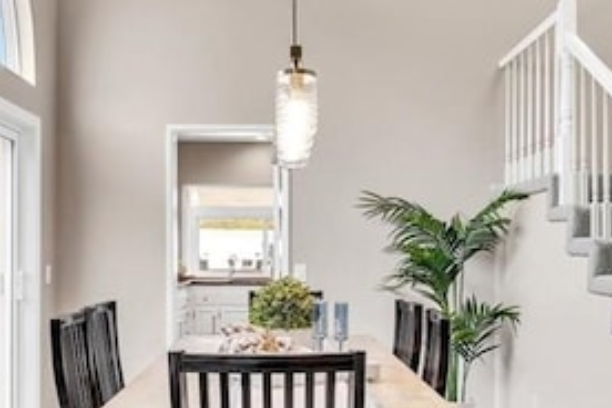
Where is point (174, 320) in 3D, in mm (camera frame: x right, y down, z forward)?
(-929, 823, 5556)

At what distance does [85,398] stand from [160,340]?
109 inches

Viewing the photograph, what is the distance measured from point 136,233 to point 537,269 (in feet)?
8.84

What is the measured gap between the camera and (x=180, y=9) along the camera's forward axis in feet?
18.5

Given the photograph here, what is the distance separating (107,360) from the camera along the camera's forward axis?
10.7 ft

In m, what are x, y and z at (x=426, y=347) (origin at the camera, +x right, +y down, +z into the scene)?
(0.49, 0.59, 3.25)

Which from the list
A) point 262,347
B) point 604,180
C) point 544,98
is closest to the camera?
point 262,347

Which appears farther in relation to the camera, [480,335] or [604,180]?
[480,335]

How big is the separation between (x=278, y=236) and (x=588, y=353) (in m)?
2.39

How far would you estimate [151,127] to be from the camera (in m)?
5.60

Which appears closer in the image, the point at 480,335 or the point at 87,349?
the point at 87,349

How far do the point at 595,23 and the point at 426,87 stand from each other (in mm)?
1260

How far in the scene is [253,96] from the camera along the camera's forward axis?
5.60 m

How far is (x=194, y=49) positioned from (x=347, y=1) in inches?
44.1

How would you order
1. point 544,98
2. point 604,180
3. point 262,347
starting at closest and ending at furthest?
point 262,347, point 604,180, point 544,98

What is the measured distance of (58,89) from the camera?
560 cm

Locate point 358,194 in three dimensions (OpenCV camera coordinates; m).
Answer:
(0.36, -0.06, 5.59)

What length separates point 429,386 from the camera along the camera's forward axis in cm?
284

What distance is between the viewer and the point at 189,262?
890 centimetres

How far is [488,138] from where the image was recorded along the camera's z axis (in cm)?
561

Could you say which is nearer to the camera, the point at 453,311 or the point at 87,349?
the point at 87,349

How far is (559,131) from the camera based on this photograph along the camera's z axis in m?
4.41

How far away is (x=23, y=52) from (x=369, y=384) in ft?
11.6
